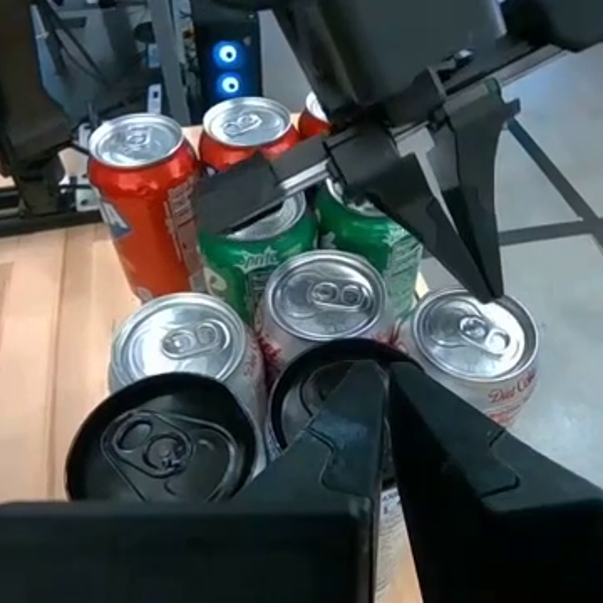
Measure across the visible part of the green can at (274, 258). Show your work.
Physical size ≈ 6.2 cm
Endpoints: (207, 286), (313, 243)
Size in pixels = √((313 - 207)² + (286 - 243)²) = 114 px
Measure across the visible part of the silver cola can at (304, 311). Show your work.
Physical size ≈ 6.2 cm
Endpoints: (255, 327), (384, 286)
Size in pixels = √((384 - 255)² + (327 - 286)²) = 135 px
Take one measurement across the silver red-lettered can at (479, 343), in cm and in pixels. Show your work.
Physical size ≈ 6.1 cm
Endpoints: (419, 302), (535, 381)
Size in pixels = √((535 - 419)² + (381 - 302)²) = 140 px
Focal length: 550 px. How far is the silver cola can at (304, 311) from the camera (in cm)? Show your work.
Distance from the camera = focal length × physical size / size in pixels = 550 × 6.2 / 135 = 25.3 cm
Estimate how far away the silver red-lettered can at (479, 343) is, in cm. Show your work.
Distance from the camera = focal length × physical size / size in pixels = 550 × 6.1 / 140 = 24.0 cm
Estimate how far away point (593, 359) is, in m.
1.61
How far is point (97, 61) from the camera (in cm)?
232.0
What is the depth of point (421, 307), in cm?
24.8
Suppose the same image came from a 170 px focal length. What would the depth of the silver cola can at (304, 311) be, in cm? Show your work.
Distance from the camera = focal length × physical size / size in pixels = 170 × 6.2 / 135 = 7.8 cm
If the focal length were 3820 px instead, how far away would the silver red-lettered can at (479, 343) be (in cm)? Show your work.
Distance from the camera = focal length × physical size / size in pixels = 3820 × 6.1 / 140 = 166.4 cm
